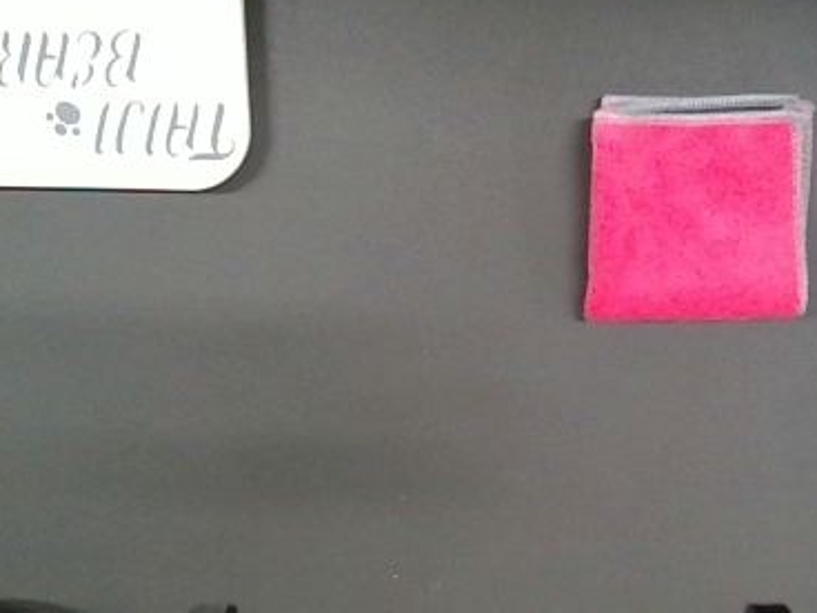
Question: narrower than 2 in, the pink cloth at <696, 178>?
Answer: No.

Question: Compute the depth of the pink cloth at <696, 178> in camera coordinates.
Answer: About 18.3 in.

